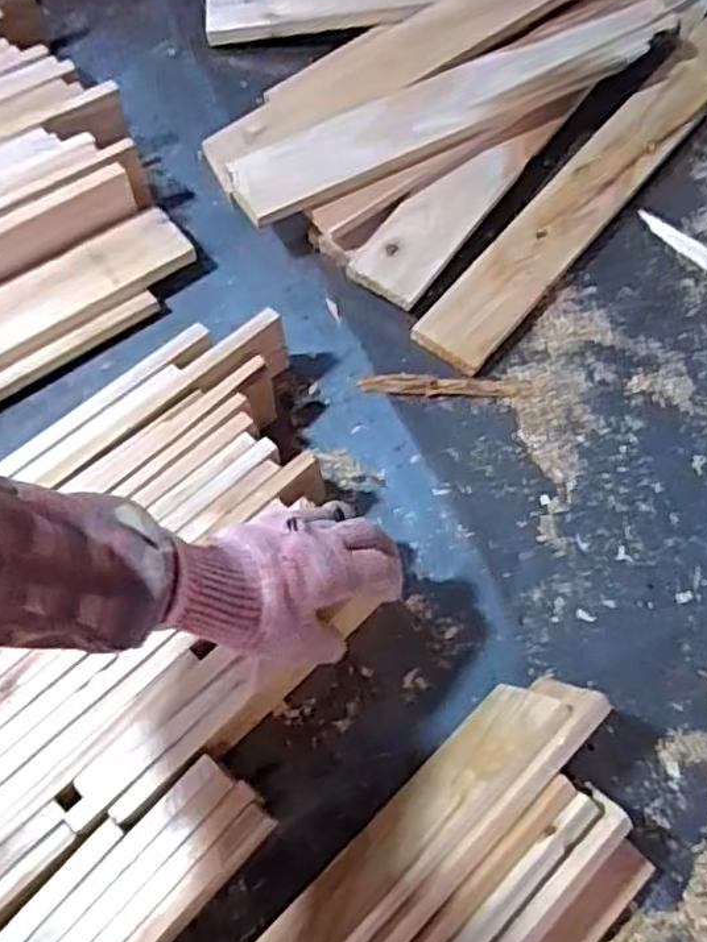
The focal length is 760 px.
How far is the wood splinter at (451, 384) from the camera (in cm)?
66.2
